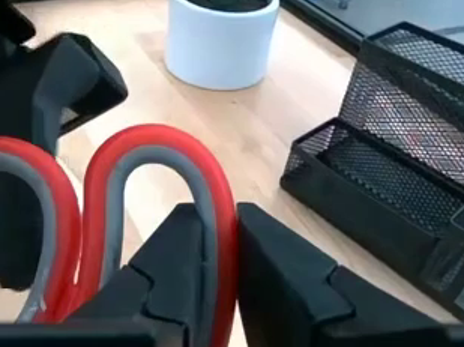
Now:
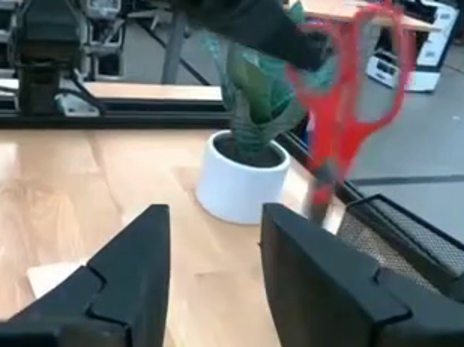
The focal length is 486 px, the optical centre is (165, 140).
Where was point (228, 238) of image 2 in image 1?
[211, 109]
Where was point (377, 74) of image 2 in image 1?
out of view
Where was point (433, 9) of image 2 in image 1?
out of view
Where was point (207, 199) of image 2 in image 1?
[179, 64]
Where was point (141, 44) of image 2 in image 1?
out of view
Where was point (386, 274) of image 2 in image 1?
on the gripper
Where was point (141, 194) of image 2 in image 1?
hidden
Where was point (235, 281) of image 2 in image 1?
[222, 160]
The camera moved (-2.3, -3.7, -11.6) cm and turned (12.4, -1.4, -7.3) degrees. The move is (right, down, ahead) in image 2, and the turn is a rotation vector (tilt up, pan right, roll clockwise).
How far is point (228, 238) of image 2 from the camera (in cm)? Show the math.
Same point in image 1: (211, 109)
Lens distortion: small
With the camera's turn undone = (211, 109) rotated by (-12.4, 1.4, 7.3) degrees = (220, 222)
Parallax in y = 222 - 238 = -16 px
Pixels from centre = 222 - 140 = 82 px
Depth = (focal length * move down - pixels from centre * move ahead) / parallax = (486 * (-3.7) - 82 * (-11.6)) / (-16) = (-1798.2 - (-951.2)) / (-16) = -847 / (-16) = 52.9 cm
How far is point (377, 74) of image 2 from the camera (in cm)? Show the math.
Same point in image 1: out of view, so can't triangulate
Depth: about 410.4 cm
